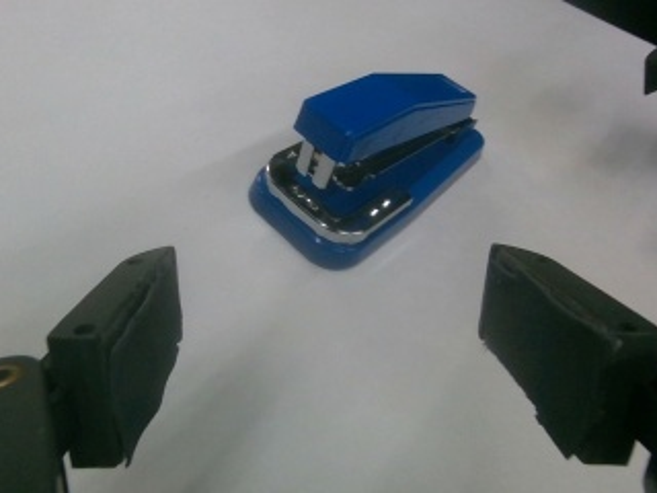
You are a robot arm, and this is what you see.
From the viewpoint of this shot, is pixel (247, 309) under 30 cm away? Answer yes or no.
yes
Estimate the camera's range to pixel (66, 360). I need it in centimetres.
about 6.1 cm
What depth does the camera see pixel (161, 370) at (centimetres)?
about 8.2 cm
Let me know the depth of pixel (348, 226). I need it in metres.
about 0.176 m
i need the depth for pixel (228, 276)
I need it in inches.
about 6.5 in
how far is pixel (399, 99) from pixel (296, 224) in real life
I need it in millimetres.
about 62 mm
